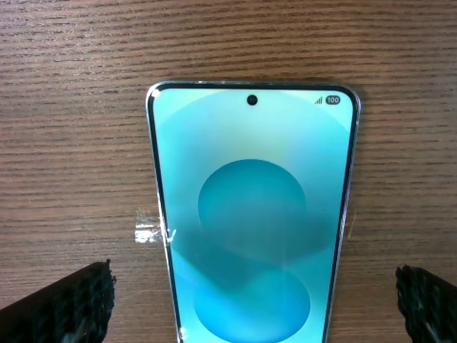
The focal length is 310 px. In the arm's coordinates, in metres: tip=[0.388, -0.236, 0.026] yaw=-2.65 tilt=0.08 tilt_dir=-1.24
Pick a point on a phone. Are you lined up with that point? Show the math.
Phone: pixel (254, 139)
Where the gripper would land: (259, 230)
Gap right in the image ≈ -0.002 m
Gap up in the image ≈ 0.039 m
Image right, in the arm's axes = (cos(yaw), sin(yaw)) = (cos(-2.65), sin(-2.65)) = (-0.882, -0.472)
Image up, in the arm's axes = (-sin(yaw), cos(yaw)) = (0.472, -0.882)
Move = gap right × image right + gap up × image up = -0.002 × (-0.882, -0.472) + 0.039 × (0.472, -0.882) = (0.020, -0.033) m
New position = tip + move = (0.388, -0.236) + (0.020, -0.033) = (0.408, -0.269) m
Distance to move = √(0.020² + (-0.033)²) = 0.039 m
Lined up (within 0.02 m)? 0.039 ≥ 0.02, so no
